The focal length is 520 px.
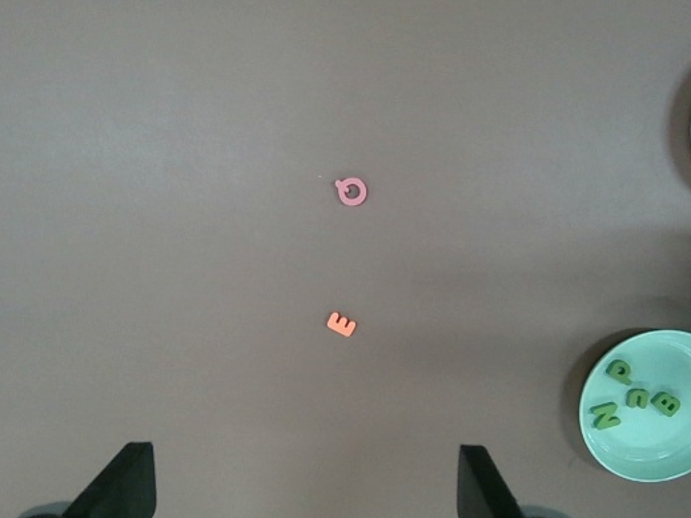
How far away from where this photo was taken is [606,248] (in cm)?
63.7

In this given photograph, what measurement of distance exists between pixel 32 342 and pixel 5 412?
0.326 feet

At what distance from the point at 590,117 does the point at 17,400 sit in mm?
782

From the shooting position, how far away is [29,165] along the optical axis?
0.600m

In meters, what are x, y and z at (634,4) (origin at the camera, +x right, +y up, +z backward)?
(0.332, 0.293, -0.606)

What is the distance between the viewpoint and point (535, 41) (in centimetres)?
60.6

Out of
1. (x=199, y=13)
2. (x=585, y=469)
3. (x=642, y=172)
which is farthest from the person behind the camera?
(x=585, y=469)

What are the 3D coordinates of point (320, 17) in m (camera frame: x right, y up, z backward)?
(-0.029, 0.274, -0.594)

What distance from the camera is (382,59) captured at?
60.2 cm

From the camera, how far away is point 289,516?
26.09 inches

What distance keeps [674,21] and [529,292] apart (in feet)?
1.157

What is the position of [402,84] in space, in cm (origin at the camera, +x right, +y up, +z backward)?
(6.6, 20.2, -60.6)

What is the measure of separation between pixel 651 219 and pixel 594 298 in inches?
4.66

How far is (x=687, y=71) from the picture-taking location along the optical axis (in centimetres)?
61.7

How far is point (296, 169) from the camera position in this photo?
2.009 feet

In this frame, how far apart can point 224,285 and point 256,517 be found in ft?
1.019

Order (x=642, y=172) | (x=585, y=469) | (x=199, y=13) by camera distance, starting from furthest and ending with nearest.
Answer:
(x=585, y=469), (x=642, y=172), (x=199, y=13)

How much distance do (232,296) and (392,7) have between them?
1.260 ft

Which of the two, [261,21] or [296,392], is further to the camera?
[296,392]

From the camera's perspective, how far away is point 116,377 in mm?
633

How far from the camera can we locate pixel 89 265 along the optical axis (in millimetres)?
616

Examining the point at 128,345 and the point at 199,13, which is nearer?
the point at 199,13

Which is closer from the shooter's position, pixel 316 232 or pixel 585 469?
pixel 316 232
